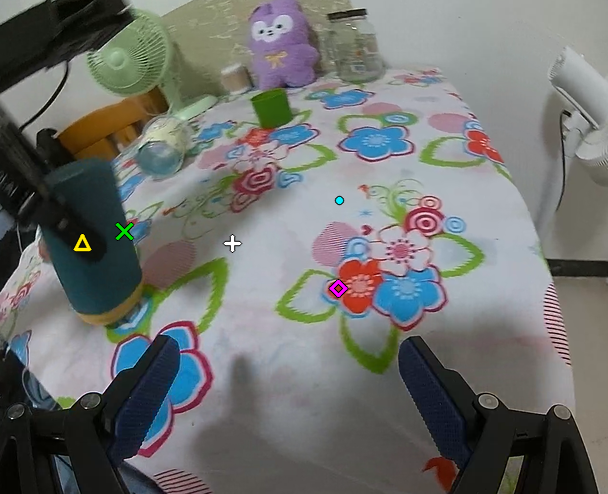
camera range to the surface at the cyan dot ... 232 mm
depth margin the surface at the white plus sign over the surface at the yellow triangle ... 93 mm
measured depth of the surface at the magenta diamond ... 171 mm
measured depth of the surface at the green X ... 179 mm
